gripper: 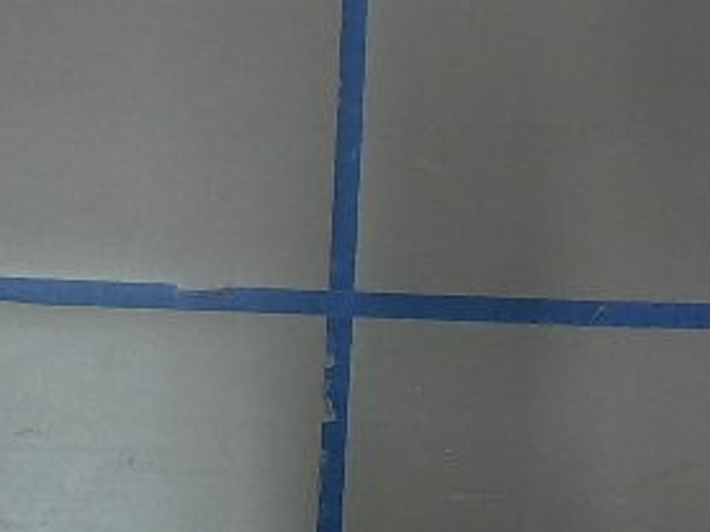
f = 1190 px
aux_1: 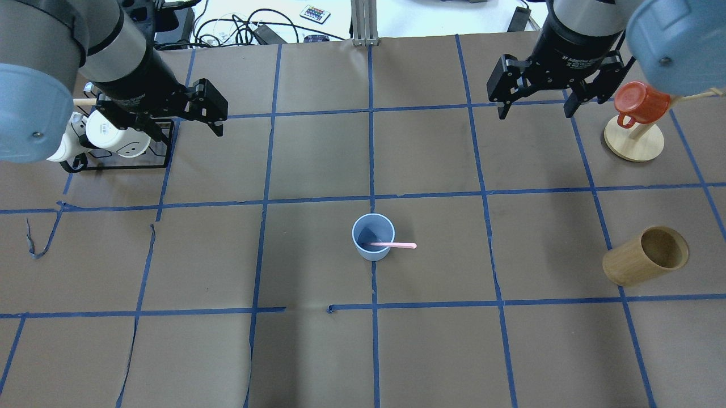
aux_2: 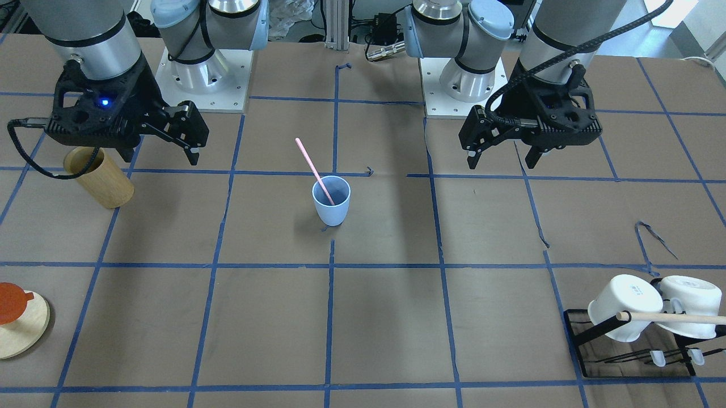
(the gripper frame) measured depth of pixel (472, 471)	47.1 cm.
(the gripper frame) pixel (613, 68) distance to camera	47.1 cm.
